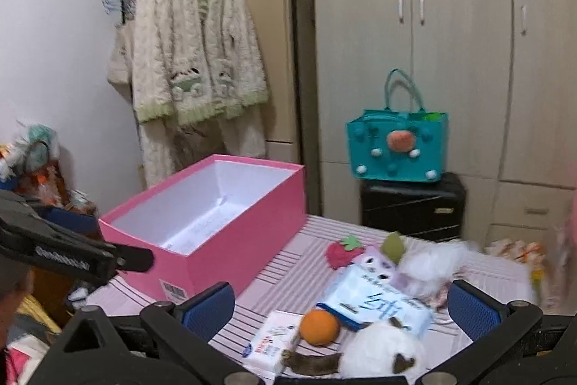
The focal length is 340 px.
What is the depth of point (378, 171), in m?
1.073
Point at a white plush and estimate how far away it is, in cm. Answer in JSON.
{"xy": [368, 356], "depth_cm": 27.7}
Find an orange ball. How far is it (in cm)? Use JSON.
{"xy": [318, 326], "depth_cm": 34.7}
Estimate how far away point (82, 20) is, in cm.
99.3
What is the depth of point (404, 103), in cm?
112.1
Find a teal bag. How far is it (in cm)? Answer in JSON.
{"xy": [413, 156], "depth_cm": 100.8}
